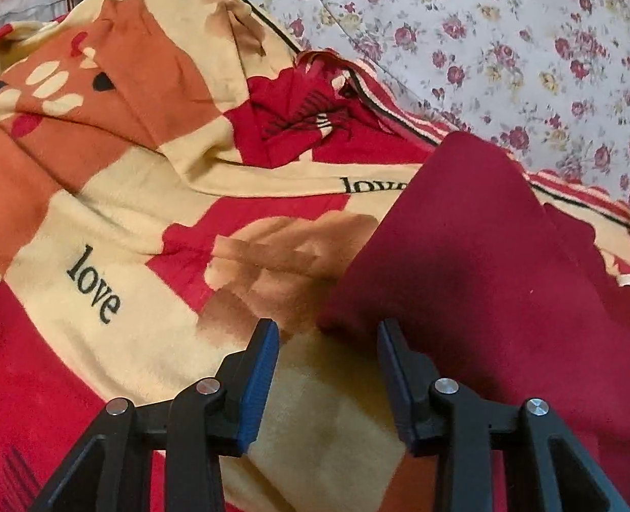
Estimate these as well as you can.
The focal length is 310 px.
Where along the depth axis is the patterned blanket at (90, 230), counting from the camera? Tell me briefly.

16.3 cm from the camera.

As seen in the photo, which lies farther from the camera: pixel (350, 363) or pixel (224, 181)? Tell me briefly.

Pixel (224, 181), by depth.

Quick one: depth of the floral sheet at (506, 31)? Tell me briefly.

About 22.9 cm.

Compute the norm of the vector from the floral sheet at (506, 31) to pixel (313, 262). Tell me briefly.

They're about 33.0 cm apart.

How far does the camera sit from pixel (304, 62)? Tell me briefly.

I'd say 29.1 cm.

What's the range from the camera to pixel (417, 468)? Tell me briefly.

Roughly 10.9 cm.

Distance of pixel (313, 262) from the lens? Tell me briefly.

I'd estimate 17.3 cm.

